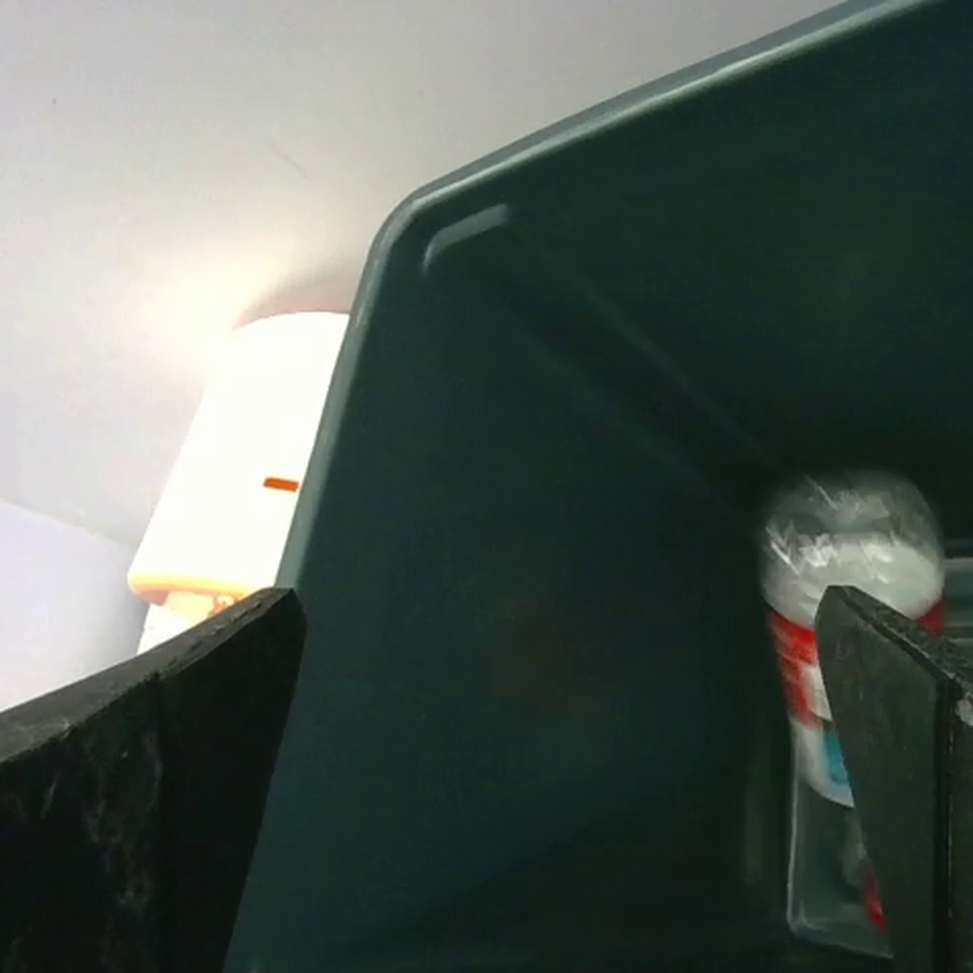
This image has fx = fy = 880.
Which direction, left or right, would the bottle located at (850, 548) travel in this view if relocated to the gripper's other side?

Left

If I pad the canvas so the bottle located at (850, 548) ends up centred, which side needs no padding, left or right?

Left

